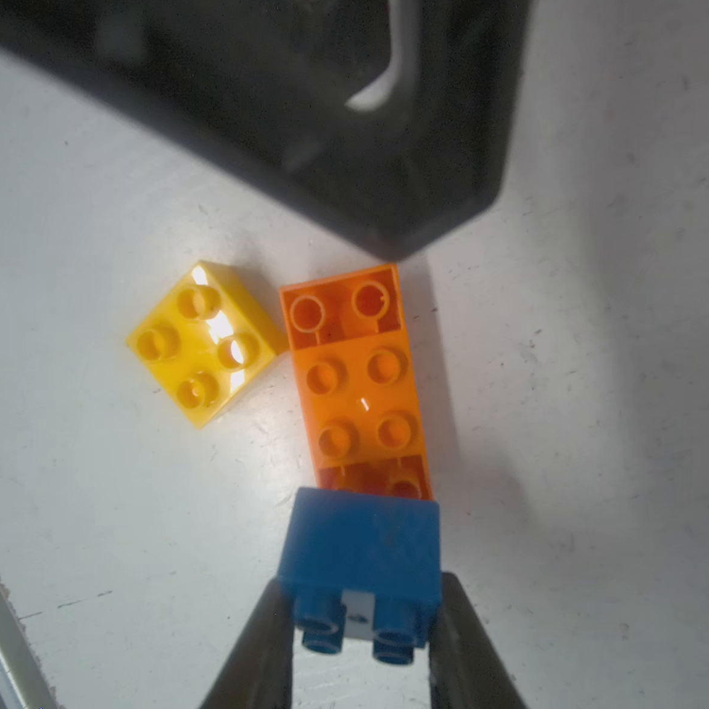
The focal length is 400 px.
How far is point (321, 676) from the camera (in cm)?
13.8
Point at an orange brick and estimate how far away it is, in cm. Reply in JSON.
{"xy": [345, 312], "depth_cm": 9.8}
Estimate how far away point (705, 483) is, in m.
0.115
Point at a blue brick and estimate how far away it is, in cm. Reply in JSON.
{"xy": [361, 546], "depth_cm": 8.1}
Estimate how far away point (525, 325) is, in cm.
11.5
